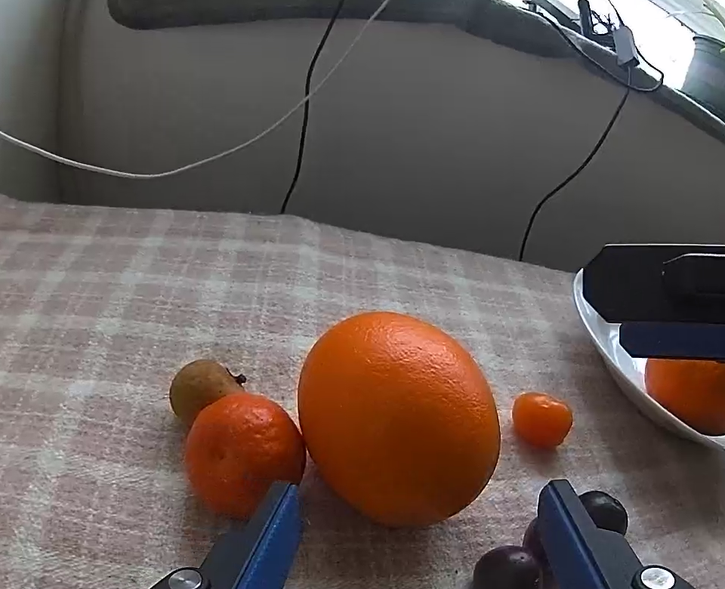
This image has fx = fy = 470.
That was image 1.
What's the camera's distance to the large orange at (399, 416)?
12.5 centimetres from the camera.

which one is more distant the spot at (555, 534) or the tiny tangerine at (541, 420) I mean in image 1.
The tiny tangerine at (541, 420) is deeper.

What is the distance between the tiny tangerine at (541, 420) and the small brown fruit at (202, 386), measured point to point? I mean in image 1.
Straight line: 14.2 centimetres.

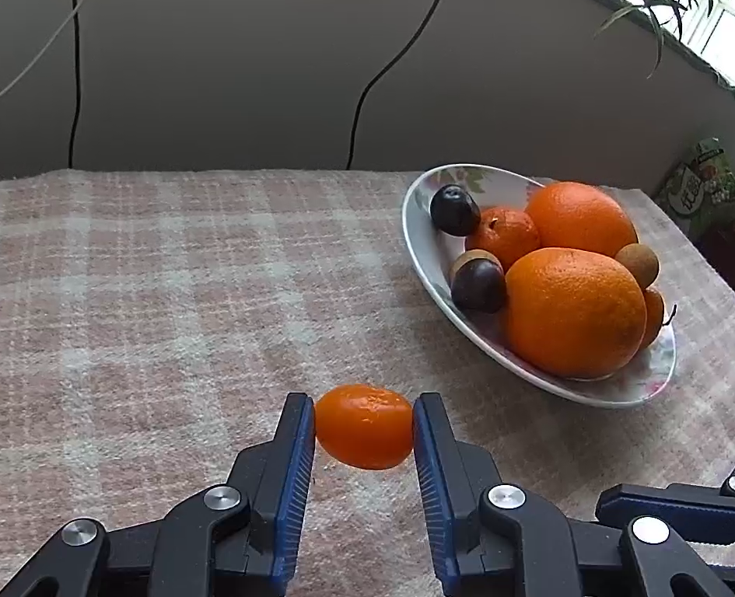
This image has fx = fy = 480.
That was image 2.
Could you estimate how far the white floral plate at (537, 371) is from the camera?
That's 20.1 centimetres.

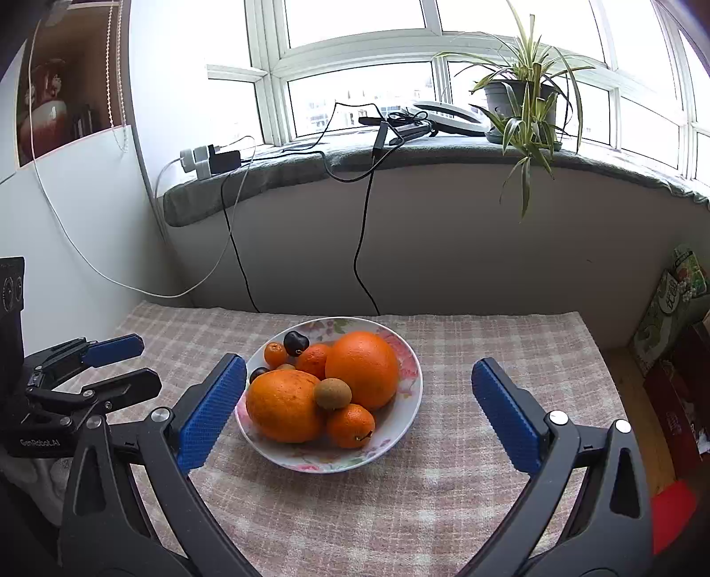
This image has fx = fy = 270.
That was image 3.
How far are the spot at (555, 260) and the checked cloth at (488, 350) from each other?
It's about 25.3 centimetres.

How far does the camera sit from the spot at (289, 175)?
The depth is 40.4 centimetres.

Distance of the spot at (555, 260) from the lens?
Approximately 38.5 centimetres.

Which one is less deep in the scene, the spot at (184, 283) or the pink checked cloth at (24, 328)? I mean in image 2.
The pink checked cloth at (24, 328), by the look of it.

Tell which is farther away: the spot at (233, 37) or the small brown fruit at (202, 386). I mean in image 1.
Probably the spot at (233, 37).

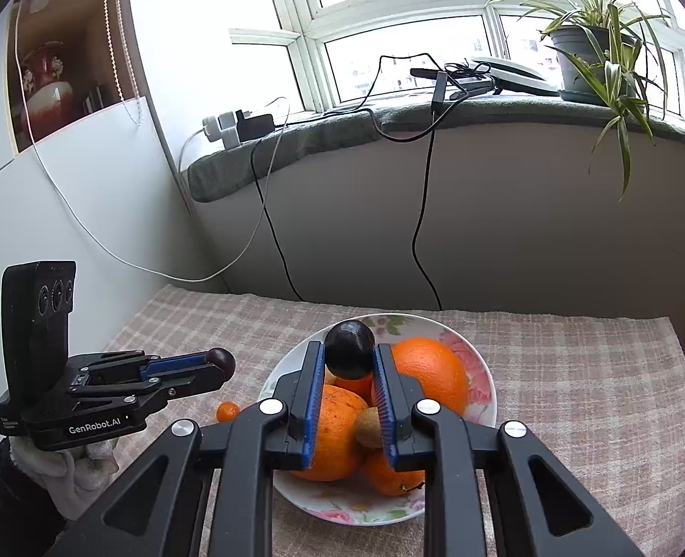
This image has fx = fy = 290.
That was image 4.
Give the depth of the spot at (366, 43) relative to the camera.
The camera is 84.1 centimetres from the spot at (366, 43).

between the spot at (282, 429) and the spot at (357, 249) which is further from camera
The spot at (357, 249) is more distant.

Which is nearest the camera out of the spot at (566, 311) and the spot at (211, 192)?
the spot at (566, 311)

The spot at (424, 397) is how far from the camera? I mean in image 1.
The depth is 12.7 centimetres.

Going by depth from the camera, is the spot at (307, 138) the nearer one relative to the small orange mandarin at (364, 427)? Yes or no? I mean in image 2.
no

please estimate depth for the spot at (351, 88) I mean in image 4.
Estimated at 99.4 centimetres.

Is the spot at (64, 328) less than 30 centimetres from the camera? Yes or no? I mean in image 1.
yes

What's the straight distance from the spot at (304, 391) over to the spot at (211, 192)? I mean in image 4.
~51.8 centimetres

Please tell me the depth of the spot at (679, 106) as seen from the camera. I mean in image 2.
61.6 centimetres or so.

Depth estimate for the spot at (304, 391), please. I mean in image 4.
That's 8.6 centimetres.

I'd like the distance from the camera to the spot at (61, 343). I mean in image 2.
Around 16.1 centimetres.

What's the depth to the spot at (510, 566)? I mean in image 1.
It's roughly 12.4 centimetres from the lens.

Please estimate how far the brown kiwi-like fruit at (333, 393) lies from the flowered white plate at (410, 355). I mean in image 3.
Approximately 9.5 centimetres.

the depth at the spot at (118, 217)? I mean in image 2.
Estimated at 21.5 centimetres.

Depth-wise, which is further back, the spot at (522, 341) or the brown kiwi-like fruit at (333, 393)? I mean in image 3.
Farther: the spot at (522, 341)

